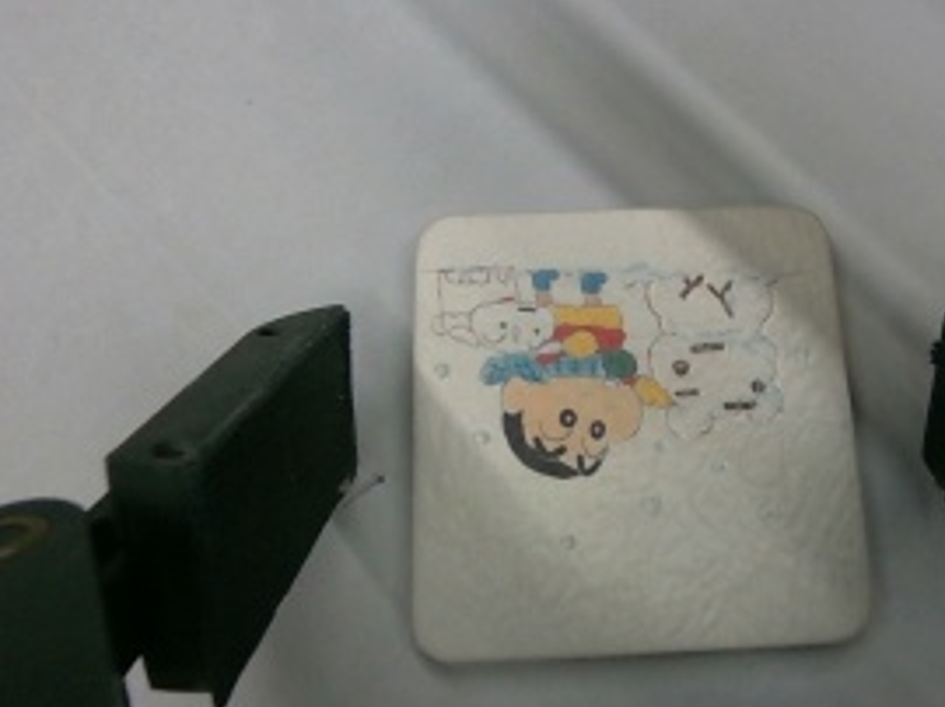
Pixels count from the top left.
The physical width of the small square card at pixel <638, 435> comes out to 2.3 in.
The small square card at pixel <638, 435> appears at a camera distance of 3.9 in.
